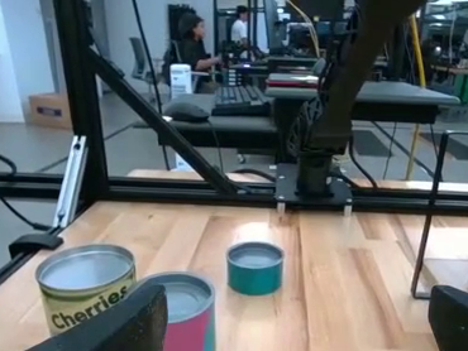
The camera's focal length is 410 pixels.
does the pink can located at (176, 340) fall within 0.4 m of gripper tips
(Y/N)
Y
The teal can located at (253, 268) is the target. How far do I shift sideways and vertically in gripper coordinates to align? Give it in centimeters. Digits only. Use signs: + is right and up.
[-2.3, -13.3]
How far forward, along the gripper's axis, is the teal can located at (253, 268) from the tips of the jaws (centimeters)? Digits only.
29.5
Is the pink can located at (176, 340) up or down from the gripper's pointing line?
down
